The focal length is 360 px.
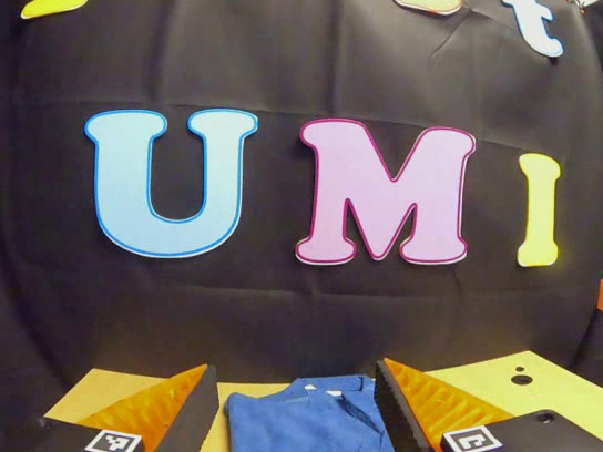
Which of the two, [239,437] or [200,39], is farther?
[200,39]

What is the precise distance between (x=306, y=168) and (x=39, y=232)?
1.888 ft

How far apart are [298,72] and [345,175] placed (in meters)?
0.252

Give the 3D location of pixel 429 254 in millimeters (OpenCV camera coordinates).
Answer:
(260, 66, 686)

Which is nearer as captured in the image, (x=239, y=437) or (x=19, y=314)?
(x=239, y=437)

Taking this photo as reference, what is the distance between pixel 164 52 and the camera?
60.0 centimetres

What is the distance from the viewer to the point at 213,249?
0.646 meters

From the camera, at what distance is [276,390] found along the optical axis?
0.661 m

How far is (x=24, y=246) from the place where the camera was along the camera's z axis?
589 mm

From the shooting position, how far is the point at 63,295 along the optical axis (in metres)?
0.610

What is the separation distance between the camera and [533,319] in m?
0.752

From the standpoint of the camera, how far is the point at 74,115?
1.914ft

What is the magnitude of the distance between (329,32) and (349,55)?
0.075m

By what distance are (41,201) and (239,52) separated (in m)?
0.536

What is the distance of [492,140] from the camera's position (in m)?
0.698

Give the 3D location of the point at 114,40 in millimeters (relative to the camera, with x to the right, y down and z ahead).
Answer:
(-395, -447, 580)

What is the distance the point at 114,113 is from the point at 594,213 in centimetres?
124.5

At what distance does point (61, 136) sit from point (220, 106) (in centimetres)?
34.3

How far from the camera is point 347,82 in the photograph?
2.136ft

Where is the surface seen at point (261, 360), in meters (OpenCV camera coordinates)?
(-0.081, 0.313, 0.675)
